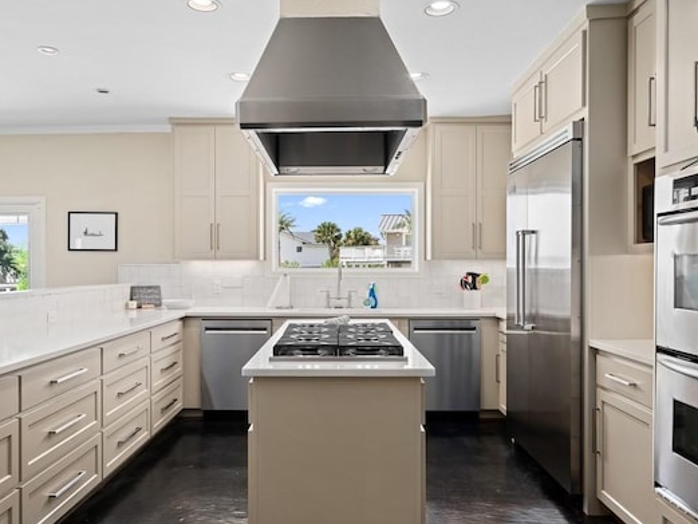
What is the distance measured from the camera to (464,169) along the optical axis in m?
4.88

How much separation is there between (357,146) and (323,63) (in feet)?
2.52

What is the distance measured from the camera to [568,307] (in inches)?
113

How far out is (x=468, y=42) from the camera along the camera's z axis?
330cm

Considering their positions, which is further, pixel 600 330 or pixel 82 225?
pixel 82 225

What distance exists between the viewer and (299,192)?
5225 mm

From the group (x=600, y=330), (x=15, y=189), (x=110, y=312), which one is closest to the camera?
(x=600, y=330)

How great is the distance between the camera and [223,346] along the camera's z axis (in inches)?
176

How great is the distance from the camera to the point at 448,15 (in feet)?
9.68

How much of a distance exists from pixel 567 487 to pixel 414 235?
2.80 metres

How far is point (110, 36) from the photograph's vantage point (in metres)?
3.17

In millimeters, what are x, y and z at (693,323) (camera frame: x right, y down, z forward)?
(1115, 200, 1789)

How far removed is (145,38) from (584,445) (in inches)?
131

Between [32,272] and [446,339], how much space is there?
3.98 m

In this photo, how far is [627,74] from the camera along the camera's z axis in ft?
9.25

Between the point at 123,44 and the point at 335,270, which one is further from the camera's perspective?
the point at 335,270

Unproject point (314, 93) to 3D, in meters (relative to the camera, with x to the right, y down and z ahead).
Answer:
(-0.14, -0.68, 2.20)

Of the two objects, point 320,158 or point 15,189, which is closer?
point 320,158

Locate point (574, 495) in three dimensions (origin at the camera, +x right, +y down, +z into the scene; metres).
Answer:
(1.21, 1.25, 2.93)

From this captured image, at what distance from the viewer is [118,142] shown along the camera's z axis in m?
5.22

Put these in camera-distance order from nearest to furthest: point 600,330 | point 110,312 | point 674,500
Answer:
1. point 674,500
2. point 600,330
3. point 110,312

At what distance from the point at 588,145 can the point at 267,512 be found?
2.30 metres

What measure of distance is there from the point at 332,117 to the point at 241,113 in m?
0.36
